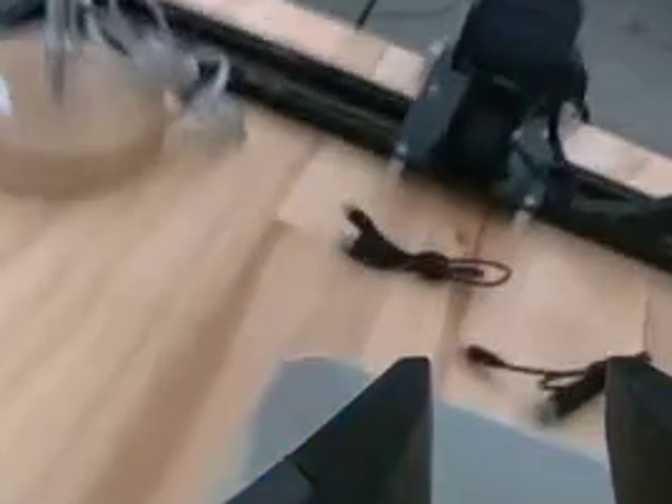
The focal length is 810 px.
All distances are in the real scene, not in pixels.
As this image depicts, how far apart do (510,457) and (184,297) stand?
0.22 metres

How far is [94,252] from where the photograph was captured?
0.52 metres

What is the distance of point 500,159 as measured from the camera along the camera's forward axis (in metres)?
0.63

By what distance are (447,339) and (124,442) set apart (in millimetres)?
210

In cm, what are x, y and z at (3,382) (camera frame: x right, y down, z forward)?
(-16.5, 6.6, 43.6)

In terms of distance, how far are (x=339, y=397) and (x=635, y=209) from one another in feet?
1.14

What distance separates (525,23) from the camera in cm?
56.0

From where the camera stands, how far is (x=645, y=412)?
3.35 inches

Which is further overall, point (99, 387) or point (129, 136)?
point (129, 136)

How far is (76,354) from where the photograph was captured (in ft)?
1.50

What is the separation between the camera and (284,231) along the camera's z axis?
568 mm

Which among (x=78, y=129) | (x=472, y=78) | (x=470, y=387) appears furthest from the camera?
(x=472, y=78)

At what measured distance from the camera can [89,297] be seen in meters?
0.49

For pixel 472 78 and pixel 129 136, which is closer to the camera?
pixel 129 136

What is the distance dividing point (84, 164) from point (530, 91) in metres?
0.31

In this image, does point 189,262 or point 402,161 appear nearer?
point 189,262

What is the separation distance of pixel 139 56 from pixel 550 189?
0.32 meters

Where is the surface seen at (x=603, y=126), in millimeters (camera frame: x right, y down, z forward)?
(868, -407, 2543)

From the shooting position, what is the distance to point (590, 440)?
1.610 ft

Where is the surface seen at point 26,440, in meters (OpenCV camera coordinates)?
(-0.147, 0.091, 0.415)

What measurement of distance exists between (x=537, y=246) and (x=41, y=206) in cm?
35.0

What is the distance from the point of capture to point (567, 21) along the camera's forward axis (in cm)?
55.9

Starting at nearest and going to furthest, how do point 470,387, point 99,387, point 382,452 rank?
point 382,452 → point 99,387 → point 470,387
